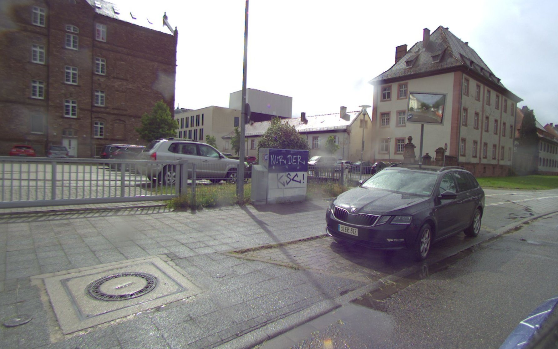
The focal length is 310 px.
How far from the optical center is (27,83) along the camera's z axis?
3425 cm

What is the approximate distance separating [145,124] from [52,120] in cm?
1084

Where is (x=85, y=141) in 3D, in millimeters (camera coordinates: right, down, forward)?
(-23265, -3821, 37383)

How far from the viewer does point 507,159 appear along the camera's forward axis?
45170mm

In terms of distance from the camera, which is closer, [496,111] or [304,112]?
[496,111]

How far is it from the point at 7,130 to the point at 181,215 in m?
38.1

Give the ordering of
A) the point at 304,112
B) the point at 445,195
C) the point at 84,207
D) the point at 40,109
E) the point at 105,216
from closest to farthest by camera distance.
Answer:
the point at 445,195 < the point at 105,216 < the point at 84,207 < the point at 40,109 < the point at 304,112

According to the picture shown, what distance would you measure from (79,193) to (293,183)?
19.9 feet

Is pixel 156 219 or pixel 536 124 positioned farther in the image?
pixel 536 124

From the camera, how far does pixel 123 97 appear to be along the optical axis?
40146mm

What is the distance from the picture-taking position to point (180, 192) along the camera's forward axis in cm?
843

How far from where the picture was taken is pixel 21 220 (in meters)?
5.75

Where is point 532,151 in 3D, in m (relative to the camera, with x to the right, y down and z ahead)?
(47.55, -4.12, 57.94)

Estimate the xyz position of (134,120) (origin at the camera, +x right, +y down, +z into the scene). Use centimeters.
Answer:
(-1913, -683, 4119)

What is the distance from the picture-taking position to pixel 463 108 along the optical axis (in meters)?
33.7

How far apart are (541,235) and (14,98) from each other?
146 ft

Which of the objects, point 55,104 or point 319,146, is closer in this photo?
point 55,104

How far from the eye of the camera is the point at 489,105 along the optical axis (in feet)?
128

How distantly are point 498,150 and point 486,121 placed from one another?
21.2 ft

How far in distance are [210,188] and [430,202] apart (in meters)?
6.95

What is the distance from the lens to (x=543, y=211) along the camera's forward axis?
10501 millimetres

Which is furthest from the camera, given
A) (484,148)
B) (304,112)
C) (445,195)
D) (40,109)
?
(304,112)

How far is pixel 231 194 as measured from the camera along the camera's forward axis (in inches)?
356
